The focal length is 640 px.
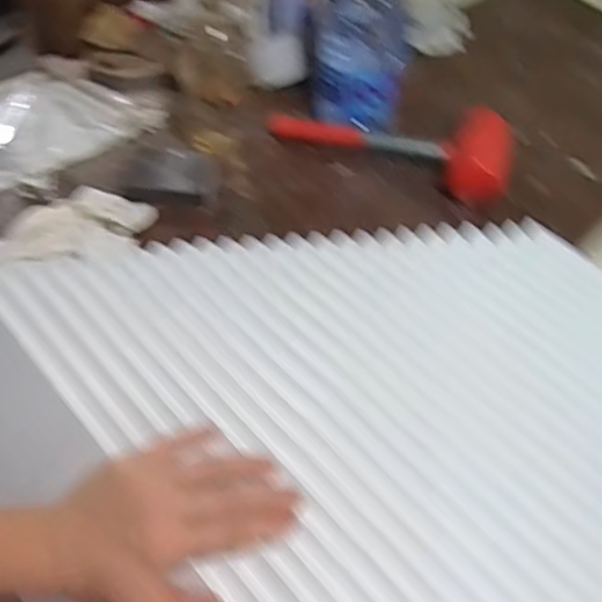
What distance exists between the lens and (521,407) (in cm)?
50.5

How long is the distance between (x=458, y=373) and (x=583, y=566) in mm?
164

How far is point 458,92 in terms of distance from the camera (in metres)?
0.966

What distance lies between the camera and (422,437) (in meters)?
0.515

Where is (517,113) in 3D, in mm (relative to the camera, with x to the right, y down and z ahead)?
(324, -280, 954)

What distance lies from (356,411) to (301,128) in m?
0.432

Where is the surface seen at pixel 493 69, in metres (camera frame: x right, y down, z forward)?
(0.297, -0.357, 0.986)

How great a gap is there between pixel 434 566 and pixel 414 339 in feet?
0.579

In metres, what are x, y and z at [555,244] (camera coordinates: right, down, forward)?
(0.229, -0.051, 0.573)

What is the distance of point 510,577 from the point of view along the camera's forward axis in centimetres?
45.3

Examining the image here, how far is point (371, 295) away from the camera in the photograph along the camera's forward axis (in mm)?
549

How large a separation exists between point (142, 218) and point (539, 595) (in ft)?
1.751

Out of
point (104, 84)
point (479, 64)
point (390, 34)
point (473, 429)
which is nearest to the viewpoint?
point (473, 429)

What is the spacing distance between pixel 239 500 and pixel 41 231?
0.379 meters

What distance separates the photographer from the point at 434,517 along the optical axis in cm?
49.0

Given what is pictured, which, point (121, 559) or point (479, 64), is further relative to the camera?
point (479, 64)

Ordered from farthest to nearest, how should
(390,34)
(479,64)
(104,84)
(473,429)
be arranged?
(479,64) → (104,84) → (390,34) → (473,429)

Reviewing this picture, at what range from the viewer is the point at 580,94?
0.969 meters

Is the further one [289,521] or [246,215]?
[246,215]

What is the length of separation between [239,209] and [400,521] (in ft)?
1.387

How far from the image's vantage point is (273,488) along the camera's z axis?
0.424 metres

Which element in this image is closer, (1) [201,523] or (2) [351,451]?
(1) [201,523]

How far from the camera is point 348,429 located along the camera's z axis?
51.9 cm
